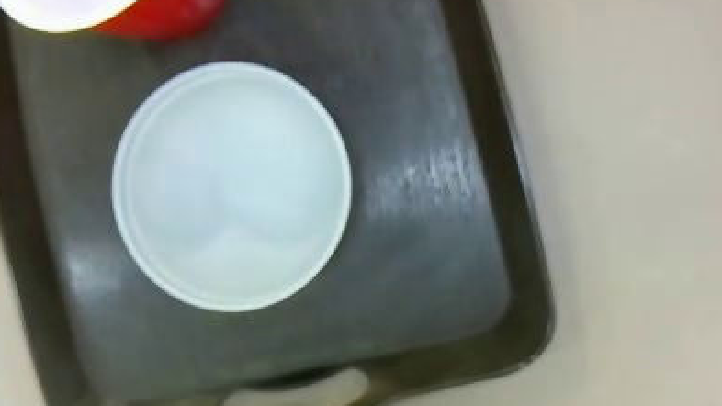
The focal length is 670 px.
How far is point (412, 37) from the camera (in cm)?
32.9
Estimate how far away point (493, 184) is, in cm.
33.1
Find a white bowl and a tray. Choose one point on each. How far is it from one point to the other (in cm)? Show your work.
White bowl: pixel (228, 164), depth: about 34.4 cm
Tray: pixel (355, 2), depth: about 33.1 cm
Gap in the image plane: about 10.7 cm
Depth gap = 34.4 - 33.1 = 1.3 cm
Straight-line distance = sqrt(gap in the image plane^2 + depth gap^2) = sqrt(10.7^2 + 1.3^2) = 10.8 cm
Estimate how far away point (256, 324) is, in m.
0.357
